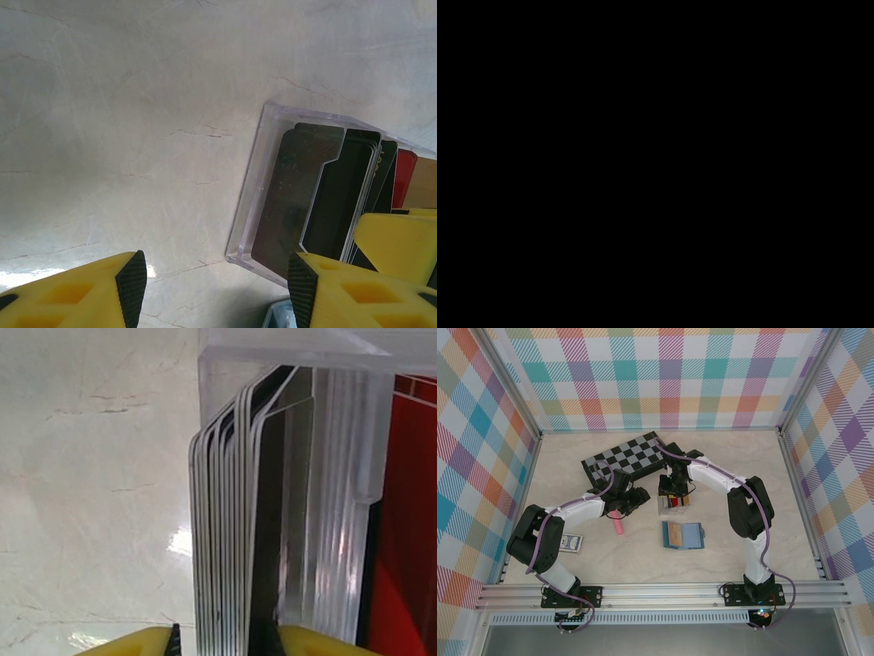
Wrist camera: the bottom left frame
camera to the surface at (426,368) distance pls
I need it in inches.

4.7

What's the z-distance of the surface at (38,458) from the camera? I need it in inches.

6.8

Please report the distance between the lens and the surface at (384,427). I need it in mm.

114

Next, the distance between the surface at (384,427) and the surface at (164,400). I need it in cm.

6.5

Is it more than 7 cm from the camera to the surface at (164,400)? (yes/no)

Yes

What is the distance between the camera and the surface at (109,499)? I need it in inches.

6.7

